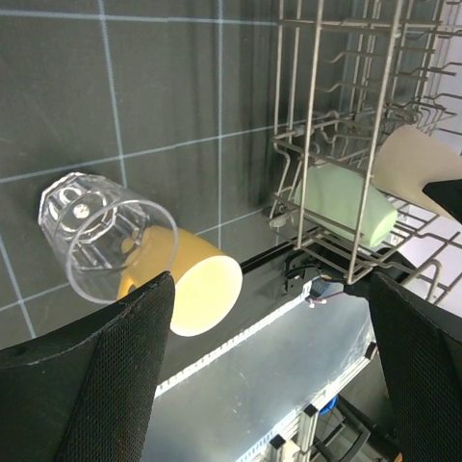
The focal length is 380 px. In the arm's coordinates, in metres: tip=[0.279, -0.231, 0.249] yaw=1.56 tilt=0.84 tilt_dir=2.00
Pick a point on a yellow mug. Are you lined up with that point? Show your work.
Yellow mug: at (208, 278)
Spot straight below the gripper: (54, 143)
Offset right in the picture ≈ 0.061 m
Offset up in the picture ≈ -0.111 m
Picture right, in the arm's axes = (cos(yaw), sin(yaw)) = (cos(1.56), sin(1.56)) = (0.011, 1.000)
Picture up, in the arm's axes = (-sin(yaw), cos(yaw)) = (-1.000, 0.011)
Move = offset right · picture right + offset up · picture up = 0.061 · (0.011, 1.000) + (-0.111) · (-1.000, 0.011) = (0.112, 0.060) m
Goal = tip + move = (0.279, -0.231) + (0.112, 0.060) = (0.391, -0.171) m
Distance to move = √(0.112² + 0.060²) = 0.127 m
Lined up (within 0.02 m)? 0.127 ≥ 0.02, so no
